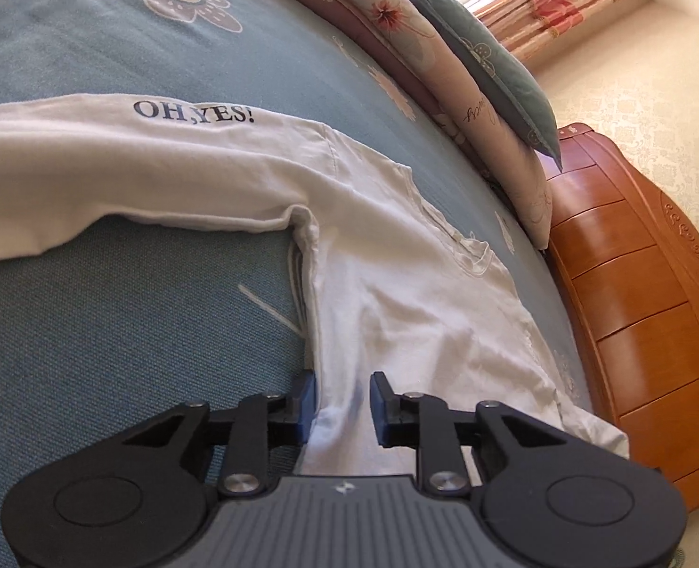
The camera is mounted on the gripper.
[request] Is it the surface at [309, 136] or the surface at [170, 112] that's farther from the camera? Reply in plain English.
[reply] The surface at [309, 136] is further.
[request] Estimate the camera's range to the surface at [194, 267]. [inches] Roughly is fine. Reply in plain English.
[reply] 6 in.
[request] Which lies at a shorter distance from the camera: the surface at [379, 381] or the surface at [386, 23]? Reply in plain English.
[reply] Closer: the surface at [379, 381]
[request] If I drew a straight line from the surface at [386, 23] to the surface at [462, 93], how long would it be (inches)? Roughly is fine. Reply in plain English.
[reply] 10 in
